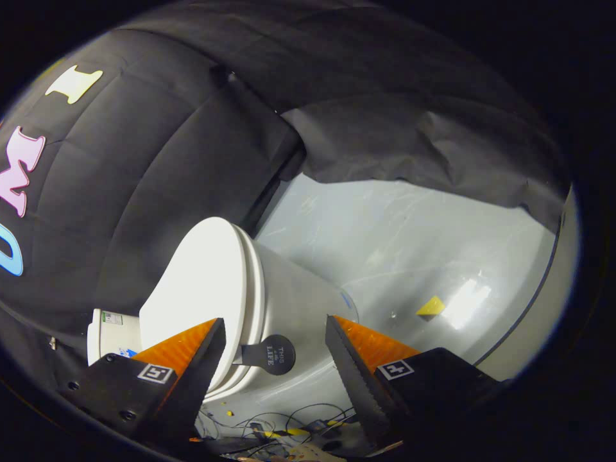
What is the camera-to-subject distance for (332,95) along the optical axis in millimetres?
547

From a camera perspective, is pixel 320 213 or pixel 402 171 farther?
pixel 320 213

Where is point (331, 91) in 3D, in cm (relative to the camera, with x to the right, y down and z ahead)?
(10.2, -52.6, 52.6)

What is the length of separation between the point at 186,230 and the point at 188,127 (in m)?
0.51

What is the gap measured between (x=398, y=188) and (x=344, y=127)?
13.07 inches

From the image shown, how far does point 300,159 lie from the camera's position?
43.97 inches

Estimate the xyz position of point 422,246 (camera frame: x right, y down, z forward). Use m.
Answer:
(0.359, 0.051, 0.569)

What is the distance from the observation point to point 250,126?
2.472ft

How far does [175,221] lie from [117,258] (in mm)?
345

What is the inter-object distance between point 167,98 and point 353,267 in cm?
96.7

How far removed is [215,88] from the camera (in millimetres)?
547

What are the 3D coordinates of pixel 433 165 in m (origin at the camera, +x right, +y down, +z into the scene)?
(0.434, -0.250, 0.566)

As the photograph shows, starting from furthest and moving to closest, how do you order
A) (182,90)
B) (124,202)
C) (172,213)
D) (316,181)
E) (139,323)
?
(316,181)
(172,213)
(124,202)
(182,90)
(139,323)

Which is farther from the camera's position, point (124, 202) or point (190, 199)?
point (190, 199)

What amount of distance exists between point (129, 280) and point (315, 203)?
98.5 centimetres

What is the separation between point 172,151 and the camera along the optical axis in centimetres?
58.5

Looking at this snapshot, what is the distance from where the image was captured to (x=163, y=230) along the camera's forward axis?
71.2 centimetres

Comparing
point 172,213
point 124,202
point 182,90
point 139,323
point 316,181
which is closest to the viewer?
point 139,323

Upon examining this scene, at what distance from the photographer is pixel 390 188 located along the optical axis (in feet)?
2.42

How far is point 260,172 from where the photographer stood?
92.7cm

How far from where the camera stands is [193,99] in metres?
0.52

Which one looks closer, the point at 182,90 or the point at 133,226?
the point at 182,90

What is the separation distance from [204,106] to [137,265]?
829mm
